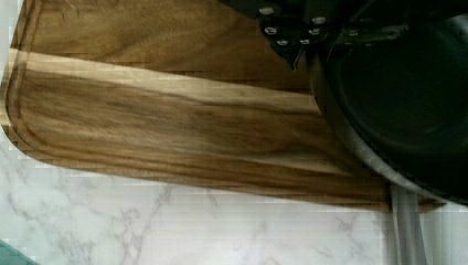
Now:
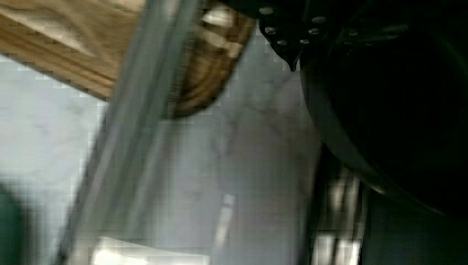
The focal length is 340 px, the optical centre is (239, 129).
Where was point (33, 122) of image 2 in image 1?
[317, 250]
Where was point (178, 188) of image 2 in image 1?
out of view
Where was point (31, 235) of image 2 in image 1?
out of view
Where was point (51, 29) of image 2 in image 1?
[308, 160]
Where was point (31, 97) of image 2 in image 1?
[305, 228]
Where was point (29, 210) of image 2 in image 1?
out of view
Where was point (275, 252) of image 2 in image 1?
out of view
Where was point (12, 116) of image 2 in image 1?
[297, 251]
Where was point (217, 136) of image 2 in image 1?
out of view
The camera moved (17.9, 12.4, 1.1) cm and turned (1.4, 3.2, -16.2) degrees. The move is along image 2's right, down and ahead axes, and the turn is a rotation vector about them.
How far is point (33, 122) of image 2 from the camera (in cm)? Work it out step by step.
Match in image 1: (317, 250)
Lens distortion: small
Without the rotation = (317, 250) rotated by (-1.4, -3.2, 16.2) degrees = (260, 273)
Shift in x = 260 - 33 = 227 px
Pixels from centre = 260 - 239 = 21 px
Depth = (focal length * move right - pixels from centre * move ahead) / shift = (340 * 17.9 - 21 * 1.1) / 227 = (6086 - 23.1) / 227 = 6062.9 / 227 = 26.7 cm
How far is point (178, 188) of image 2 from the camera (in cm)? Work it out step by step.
Match in image 1: out of view, so can't triangulate
Estimated depth ≈ 28.0 cm
